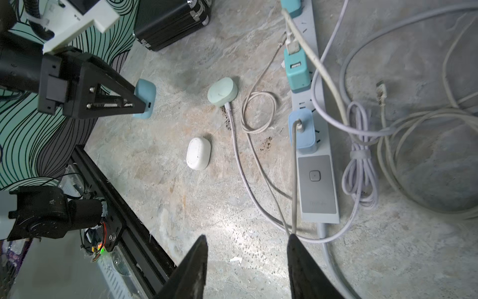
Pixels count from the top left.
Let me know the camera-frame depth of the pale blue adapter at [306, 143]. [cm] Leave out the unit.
18

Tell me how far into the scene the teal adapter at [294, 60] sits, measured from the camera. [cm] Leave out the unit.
21

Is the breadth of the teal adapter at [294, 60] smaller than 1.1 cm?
no

